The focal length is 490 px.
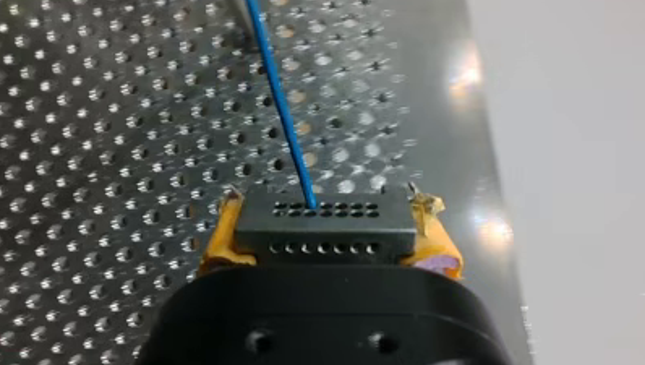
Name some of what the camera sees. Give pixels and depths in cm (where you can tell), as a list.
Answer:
- perforated metal table (104, 148): 31.0 cm
- thin blue cable (281, 107)

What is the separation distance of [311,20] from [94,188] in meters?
0.173

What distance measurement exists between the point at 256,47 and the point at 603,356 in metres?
0.295

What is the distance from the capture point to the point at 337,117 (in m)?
0.309

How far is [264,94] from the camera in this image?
307 mm

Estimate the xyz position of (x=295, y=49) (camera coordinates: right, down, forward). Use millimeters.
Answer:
(-17, -85, 314)

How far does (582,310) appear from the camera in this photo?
31.1cm

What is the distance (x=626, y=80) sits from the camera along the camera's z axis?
0.316 meters

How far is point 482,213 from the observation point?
1.008ft

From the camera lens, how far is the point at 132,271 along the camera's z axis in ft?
0.994

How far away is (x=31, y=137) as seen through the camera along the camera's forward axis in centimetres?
31.1

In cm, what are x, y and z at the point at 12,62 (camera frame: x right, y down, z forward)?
(-19.6, -7.6, 31.2)

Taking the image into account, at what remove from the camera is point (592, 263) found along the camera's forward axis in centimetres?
31.2

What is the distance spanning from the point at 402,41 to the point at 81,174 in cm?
21.9

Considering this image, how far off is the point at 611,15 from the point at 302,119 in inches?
8.34
